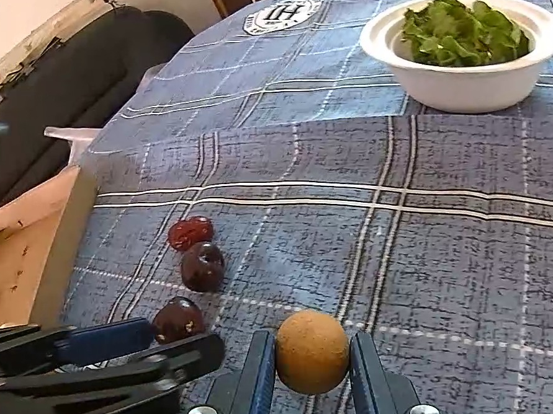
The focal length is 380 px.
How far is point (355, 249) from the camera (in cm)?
20.1
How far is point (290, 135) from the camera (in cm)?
26.9
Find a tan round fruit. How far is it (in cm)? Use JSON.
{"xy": [311, 343], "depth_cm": 11.1}
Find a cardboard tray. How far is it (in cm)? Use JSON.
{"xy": [25, 250], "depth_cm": 33.2}
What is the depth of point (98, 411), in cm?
8.4
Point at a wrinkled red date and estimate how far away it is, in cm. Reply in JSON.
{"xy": [190, 230], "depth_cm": 23.6}
